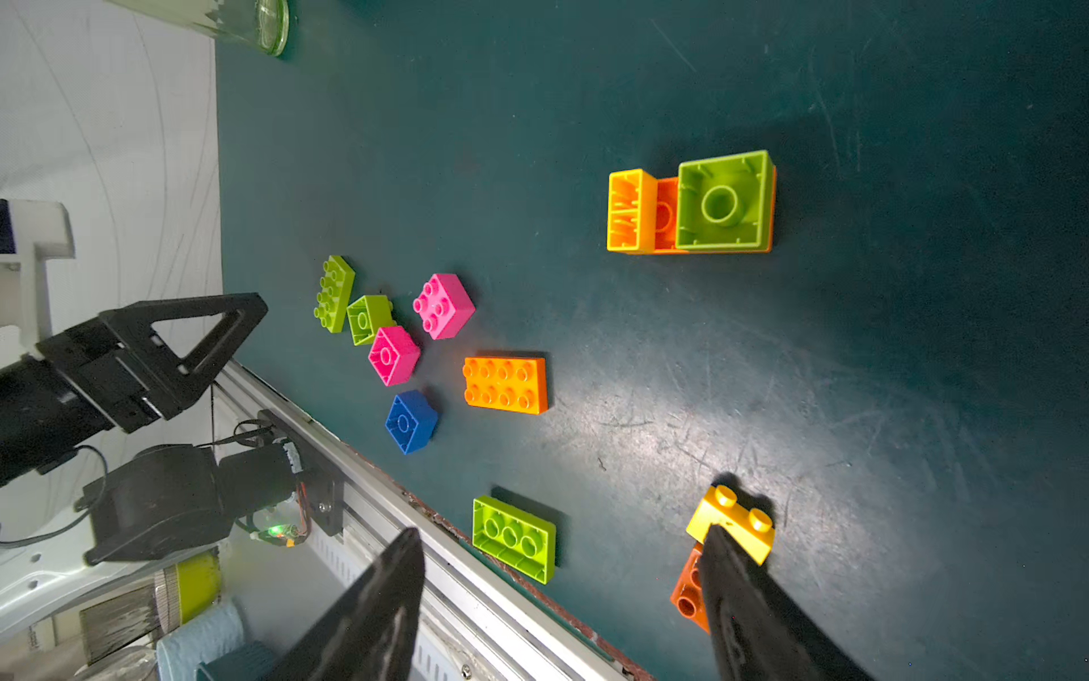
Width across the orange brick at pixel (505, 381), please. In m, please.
0.032 m
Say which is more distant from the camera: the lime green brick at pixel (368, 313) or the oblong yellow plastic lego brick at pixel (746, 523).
the lime green brick
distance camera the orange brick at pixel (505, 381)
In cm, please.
25.0 cm
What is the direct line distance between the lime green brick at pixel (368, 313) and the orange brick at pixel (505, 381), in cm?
14.2 cm
